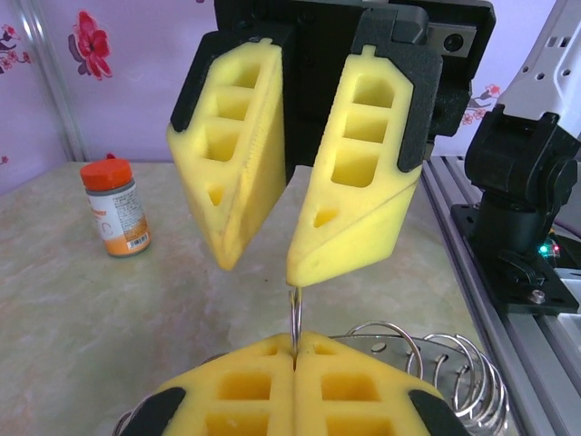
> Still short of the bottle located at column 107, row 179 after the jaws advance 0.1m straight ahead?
Yes
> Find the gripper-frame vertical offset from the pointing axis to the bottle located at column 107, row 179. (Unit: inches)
3.1 down
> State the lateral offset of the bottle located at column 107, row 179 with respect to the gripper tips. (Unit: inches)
8.1 left
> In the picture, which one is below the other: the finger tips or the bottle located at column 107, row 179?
The finger tips
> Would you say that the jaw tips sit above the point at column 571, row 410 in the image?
Yes
